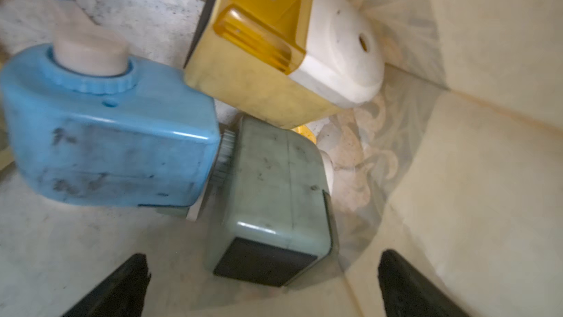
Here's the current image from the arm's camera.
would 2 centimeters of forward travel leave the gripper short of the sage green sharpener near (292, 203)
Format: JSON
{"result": true}
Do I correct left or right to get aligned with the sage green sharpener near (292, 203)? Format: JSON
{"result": "right"}
